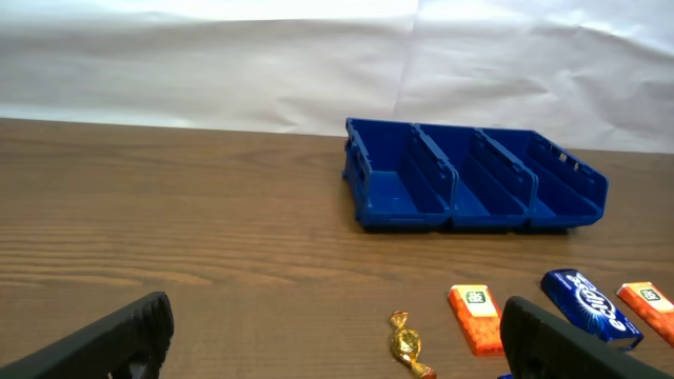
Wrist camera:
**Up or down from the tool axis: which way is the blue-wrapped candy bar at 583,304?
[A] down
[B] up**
A

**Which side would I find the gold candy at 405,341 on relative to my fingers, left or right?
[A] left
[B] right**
B

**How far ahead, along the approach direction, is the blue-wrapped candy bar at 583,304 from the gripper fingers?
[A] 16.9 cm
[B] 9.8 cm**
A

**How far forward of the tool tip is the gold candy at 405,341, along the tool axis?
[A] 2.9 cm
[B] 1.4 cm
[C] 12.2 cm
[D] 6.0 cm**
C

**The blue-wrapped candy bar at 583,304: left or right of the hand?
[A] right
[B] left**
A

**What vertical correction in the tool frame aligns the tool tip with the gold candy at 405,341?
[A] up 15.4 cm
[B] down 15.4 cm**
B

